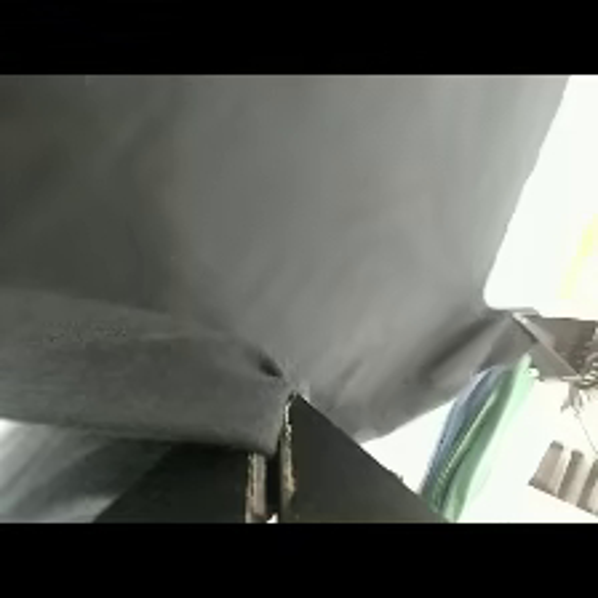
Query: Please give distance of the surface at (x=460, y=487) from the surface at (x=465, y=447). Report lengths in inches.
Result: 2 in
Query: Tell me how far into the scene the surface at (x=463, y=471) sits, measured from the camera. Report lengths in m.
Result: 0.75 m
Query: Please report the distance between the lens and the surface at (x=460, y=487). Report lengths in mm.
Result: 741 mm
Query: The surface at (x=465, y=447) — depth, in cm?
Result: 75 cm
